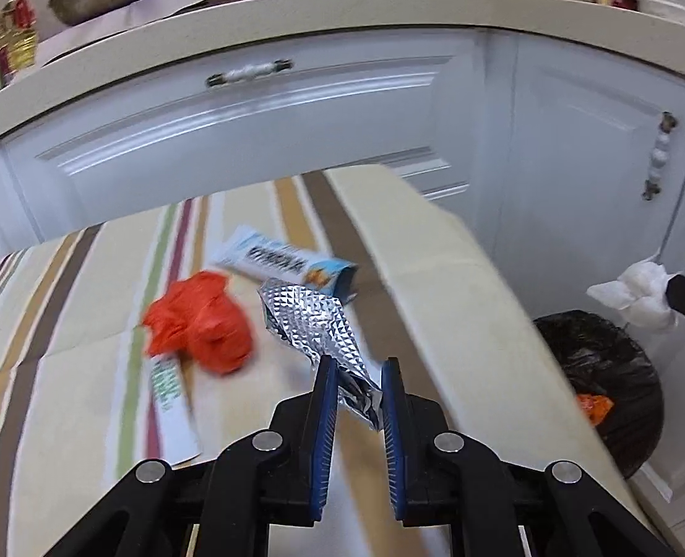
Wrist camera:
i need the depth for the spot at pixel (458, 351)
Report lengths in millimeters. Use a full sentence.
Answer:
The spot at pixel (458, 351) lies at roughly 215 mm from the camera.
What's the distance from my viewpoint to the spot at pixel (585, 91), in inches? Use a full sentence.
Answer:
Relative to the camera, the spot at pixel (585, 91) sits at a depth of 16.1 in.
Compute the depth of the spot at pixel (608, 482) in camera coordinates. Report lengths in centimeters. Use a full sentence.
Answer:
The camera is separated from the spot at pixel (608, 482) by 13.4 cm.
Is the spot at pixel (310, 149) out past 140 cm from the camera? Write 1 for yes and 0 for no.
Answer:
0
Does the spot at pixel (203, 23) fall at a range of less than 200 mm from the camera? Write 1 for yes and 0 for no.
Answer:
0
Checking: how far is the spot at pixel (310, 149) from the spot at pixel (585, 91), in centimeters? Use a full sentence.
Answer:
Measured point to point, the spot at pixel (310, 149) and the spot at pixel (585, 91) are 42.3 cm apart.
